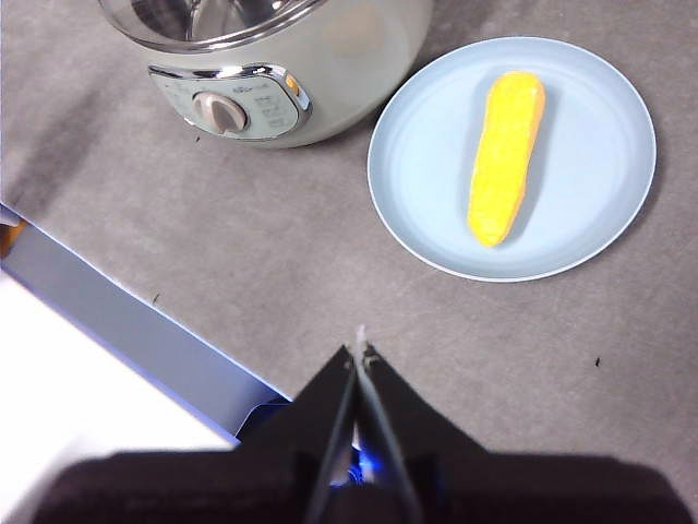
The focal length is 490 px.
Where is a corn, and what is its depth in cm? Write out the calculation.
Position in the image: (505, 155)
Edge pixels: (484, 246), (522, 71)
Size in the image = √((522 − 484)² + (246 − 71)²) = 179 px
Real size ≈ 13.1 cm
Distance = focal length × real size / size in the image = 490 × 13.1 / 179 = 35.9 cm
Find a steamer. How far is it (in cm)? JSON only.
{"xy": [274, 64], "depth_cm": 32.8}
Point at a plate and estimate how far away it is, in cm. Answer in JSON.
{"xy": [601, 153], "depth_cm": 35.9}
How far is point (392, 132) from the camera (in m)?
0.40
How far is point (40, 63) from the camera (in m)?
0.57
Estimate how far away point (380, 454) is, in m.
0.09
